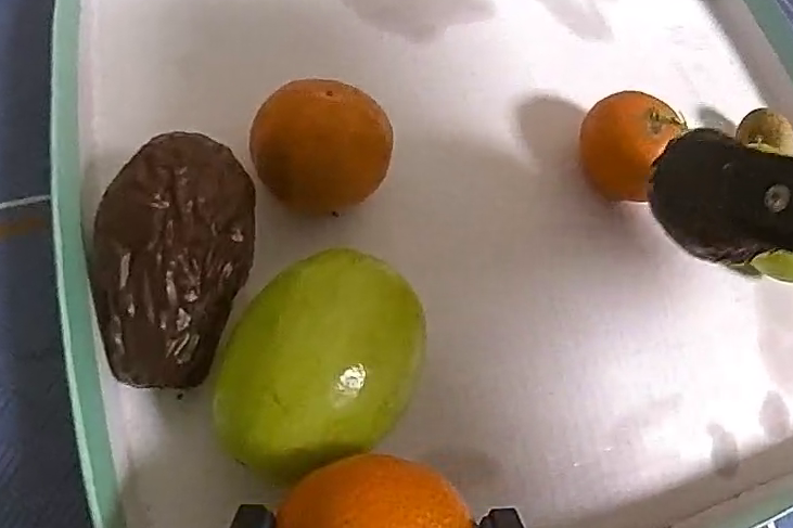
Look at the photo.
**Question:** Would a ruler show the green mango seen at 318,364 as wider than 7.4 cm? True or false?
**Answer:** False.

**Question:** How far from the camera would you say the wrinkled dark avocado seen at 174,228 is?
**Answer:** I'd say 13.2 cm.

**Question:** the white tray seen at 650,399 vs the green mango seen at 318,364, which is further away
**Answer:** the white tray

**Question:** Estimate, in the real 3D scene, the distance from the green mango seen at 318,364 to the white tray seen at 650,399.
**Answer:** Approximately 11.0 cm.

